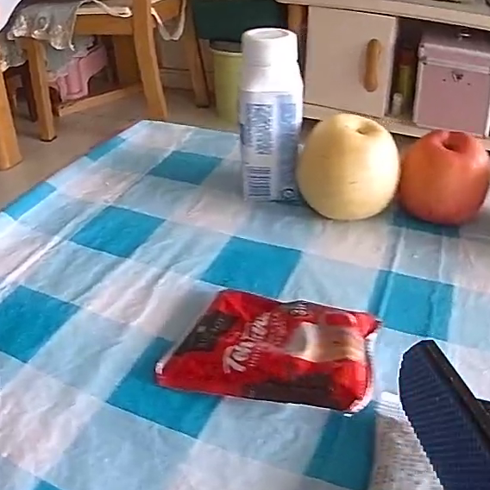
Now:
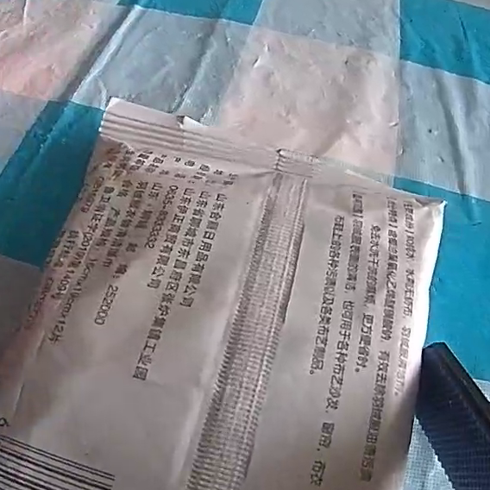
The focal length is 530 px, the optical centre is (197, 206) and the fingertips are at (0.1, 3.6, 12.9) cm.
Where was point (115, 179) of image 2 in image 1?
[400, 438]
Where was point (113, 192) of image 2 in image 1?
[406, 451]
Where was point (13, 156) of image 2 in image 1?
[326, 426]
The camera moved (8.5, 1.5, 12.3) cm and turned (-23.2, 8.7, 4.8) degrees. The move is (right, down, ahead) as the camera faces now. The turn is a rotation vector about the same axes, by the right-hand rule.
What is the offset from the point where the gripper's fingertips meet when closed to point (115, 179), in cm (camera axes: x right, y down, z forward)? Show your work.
Same point in image 1: (400, 438)
Lens distortion: too large to triangulate
Depth by eye ≈ 12.6 cm
Right of the camera = (x − centre x) × depth / focal length = (115 − 197) × 12.6 / 530 = -1.9 cm
Down from the camera = (y − centre y) × depth / focal length = (179 − 206) × 12.6 / 530 = -0.6 cm
From the fingertips = (right, down, depth) − fingertips = (-1.9, -0.6, 12.6) − (0.1, 3.6, 12.9) = (-2.0, -4.2, -0.3) cm
Between the fingers? no
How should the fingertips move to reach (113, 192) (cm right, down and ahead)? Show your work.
Same point in image 1: (406, 451)
Lens distortion: too large to triangulate
Depth by eye ≈ 12.3 cm
Right of the camera = (x − centre x) × depth / focal length = (113 − 197) × 12.3 / 530 = -1.9 cm
Down from the camera = (y − centre y) × depth / focal length = (192 − 206) × 12.3 / 530 = -0.3 cm
From the fingertips = (right, down, depth) − fingertips = (-1.9, -0.3, 12.3) − (0.1, 3.6, 12.9) = (-2.0, -3.9, -0.6) cm
Between the fingers? no
